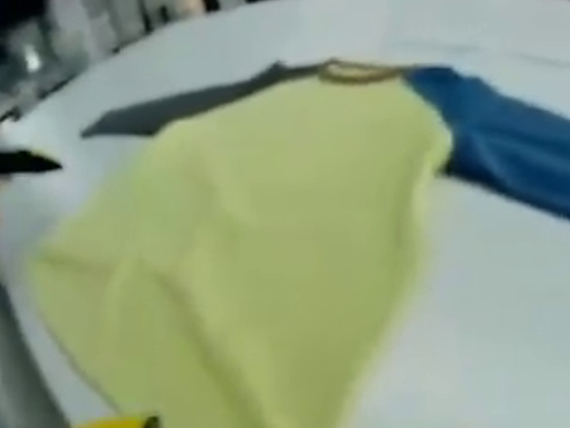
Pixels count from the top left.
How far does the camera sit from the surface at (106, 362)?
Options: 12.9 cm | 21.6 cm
21.6 cm
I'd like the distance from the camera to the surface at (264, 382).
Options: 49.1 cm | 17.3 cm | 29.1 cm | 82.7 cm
17.3 cm
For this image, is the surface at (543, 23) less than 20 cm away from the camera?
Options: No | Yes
No
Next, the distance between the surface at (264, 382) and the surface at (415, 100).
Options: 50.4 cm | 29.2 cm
29.2 cm
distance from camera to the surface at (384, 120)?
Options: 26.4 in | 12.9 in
12.9 in
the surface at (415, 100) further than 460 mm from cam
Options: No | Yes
No
